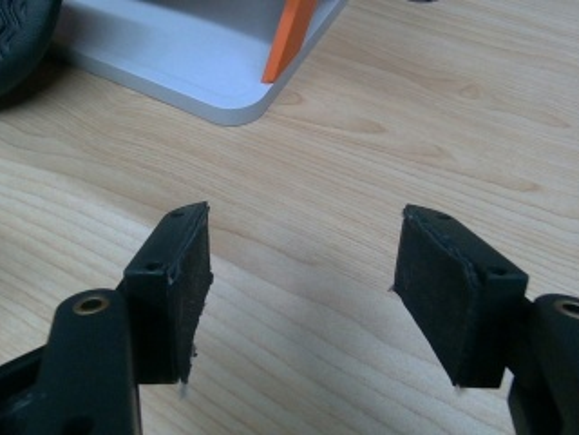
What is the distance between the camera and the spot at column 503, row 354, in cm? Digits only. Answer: 7.7
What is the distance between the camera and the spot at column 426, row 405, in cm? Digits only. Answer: 15.0
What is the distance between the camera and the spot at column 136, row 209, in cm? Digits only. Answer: 18.1
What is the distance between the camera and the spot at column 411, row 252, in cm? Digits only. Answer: 9.7
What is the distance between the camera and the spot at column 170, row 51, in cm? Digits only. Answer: 23.0
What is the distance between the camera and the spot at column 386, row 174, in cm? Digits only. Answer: 20.7
